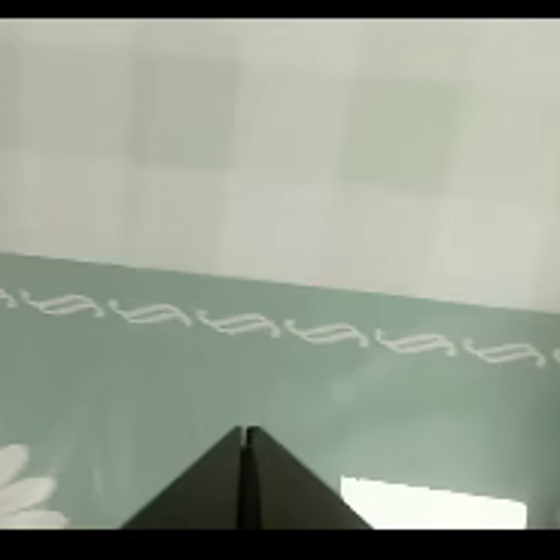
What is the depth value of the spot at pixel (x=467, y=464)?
31.5 centimeters.
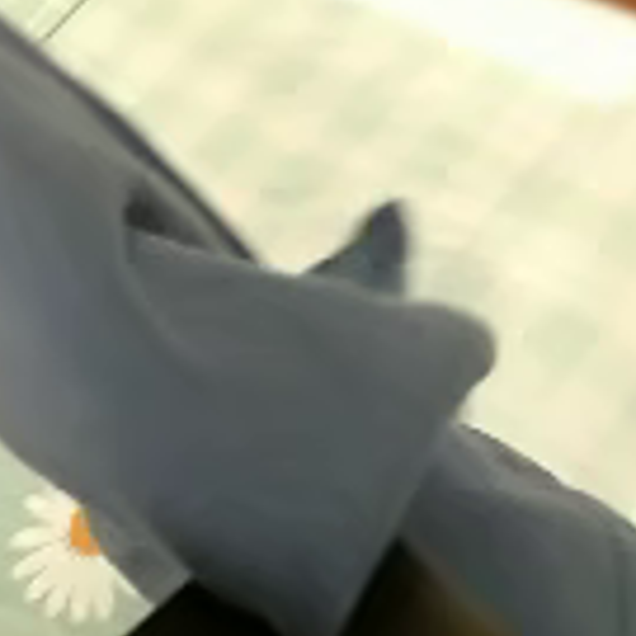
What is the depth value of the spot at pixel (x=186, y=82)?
85.2 centimeters.
